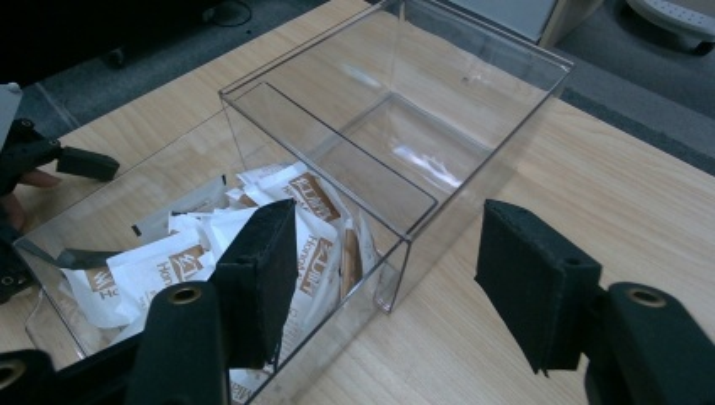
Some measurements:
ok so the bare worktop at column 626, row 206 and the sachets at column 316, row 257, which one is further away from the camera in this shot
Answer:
bare worktop
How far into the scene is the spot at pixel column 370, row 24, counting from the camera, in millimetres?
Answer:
304
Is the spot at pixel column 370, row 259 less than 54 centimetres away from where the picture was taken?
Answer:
yes
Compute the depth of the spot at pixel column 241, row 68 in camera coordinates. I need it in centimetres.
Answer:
42
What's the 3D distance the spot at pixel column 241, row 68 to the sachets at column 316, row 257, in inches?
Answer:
11
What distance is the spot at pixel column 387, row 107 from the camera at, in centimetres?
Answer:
38
